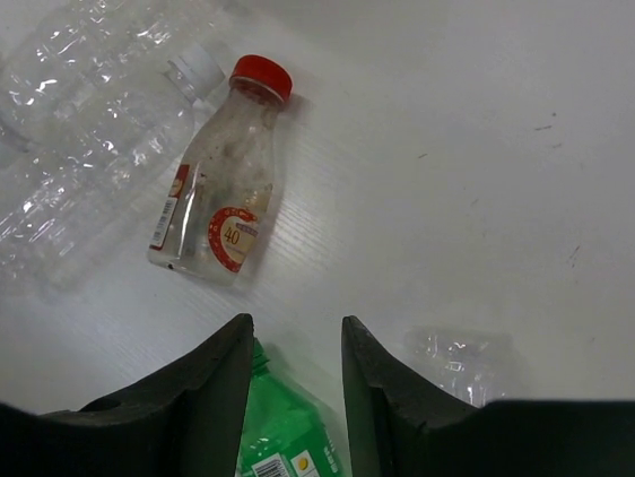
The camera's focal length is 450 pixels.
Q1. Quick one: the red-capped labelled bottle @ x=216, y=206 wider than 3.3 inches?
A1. no

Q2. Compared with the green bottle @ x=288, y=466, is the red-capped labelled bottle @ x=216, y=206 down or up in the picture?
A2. up

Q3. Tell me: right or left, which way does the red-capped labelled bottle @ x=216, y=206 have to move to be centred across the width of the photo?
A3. right

